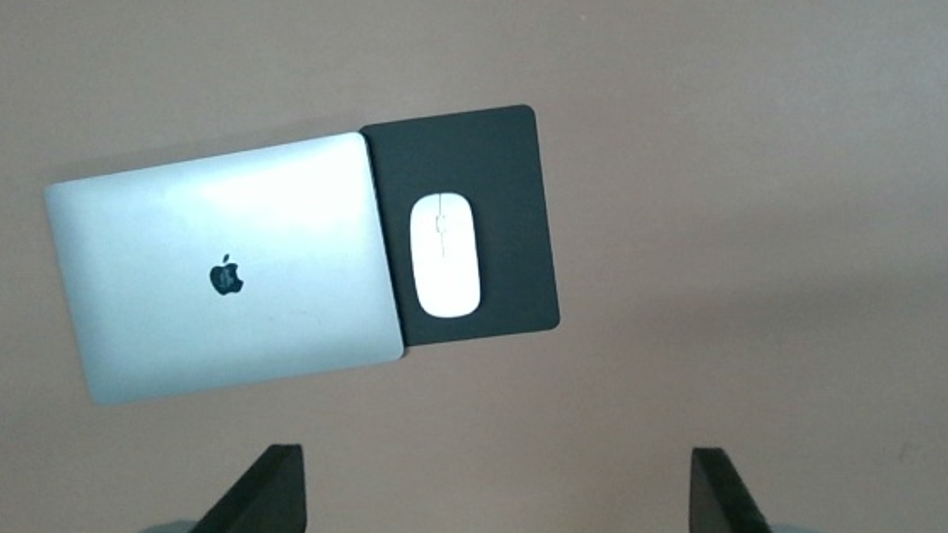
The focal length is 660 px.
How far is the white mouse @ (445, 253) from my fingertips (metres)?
0.432 m
